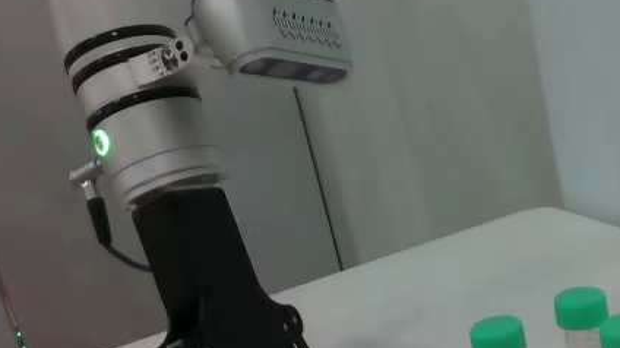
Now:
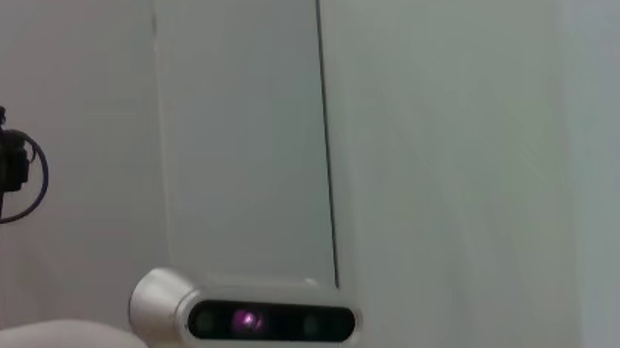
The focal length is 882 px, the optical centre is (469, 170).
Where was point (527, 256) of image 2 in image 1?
out of view
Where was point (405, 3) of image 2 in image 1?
out of view
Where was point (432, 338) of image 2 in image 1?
[380, 44]
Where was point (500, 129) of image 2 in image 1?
out of view
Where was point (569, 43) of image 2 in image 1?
out of view
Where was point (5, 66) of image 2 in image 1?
out of view
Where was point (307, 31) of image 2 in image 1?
out of view
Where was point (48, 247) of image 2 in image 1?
out of view
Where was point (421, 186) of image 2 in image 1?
out of view
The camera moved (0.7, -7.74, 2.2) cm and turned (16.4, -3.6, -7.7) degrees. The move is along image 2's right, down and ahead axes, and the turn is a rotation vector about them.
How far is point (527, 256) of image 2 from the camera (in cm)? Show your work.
Same point in image 1: out of view, so can't triangulate
Estimated depth ~ 120.0 cm
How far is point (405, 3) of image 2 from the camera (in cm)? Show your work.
Same point in image 1: out of view, so can't triangulate
Estimated depth ~ 153.6 cm
